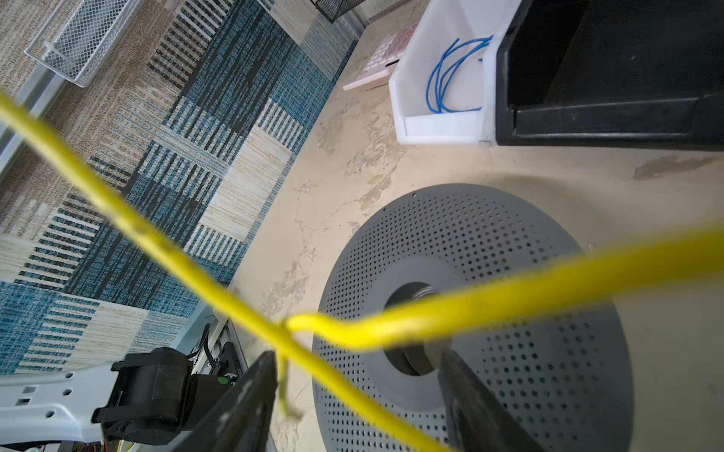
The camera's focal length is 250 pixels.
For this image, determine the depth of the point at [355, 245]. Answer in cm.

23.6

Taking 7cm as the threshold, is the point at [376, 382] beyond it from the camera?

yes

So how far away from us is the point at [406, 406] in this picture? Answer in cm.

15.0

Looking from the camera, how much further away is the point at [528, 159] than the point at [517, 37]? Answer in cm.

3.6

